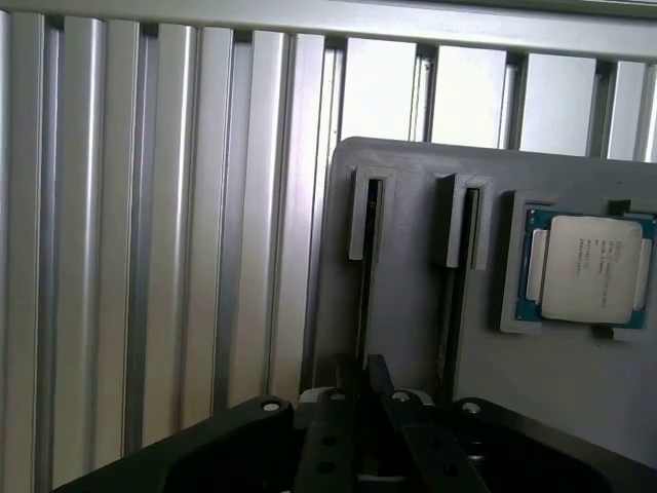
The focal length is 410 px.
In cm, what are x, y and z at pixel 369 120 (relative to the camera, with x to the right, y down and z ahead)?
(1.8, -5.7, 17.6)

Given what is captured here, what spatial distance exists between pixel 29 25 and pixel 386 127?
159 millimetres

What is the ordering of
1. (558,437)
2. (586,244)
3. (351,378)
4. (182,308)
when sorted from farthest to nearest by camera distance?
(182,308) → (586,244) → (351,378) → (558,437)

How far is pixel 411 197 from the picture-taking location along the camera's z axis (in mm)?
171

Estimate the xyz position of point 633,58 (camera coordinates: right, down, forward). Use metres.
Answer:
(0.135, -0.085, 0.176)

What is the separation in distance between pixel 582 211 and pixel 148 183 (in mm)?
189

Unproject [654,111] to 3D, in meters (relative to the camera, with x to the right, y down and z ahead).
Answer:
(0.145, -0.062, 0.177)

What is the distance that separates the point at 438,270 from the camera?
17.2 cm

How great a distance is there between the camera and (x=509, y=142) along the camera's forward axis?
180mm

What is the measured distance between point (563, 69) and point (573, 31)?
0.017m

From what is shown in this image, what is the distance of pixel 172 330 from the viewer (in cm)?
18.1

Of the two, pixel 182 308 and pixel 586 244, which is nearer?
pixel 586 244

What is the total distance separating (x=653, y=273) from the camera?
0.534 ft

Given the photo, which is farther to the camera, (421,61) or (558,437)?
(421,61)

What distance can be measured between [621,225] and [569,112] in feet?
0.181

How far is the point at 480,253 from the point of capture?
0.148m

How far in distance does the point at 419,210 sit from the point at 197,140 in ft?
0.331

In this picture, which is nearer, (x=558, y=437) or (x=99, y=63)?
(x=558, y=437)

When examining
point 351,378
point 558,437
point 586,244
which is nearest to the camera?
point 558,437

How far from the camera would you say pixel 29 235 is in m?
0.177

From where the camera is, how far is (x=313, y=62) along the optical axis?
0.573 feet

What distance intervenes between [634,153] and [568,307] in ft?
0.263

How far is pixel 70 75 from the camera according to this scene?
0.173 m
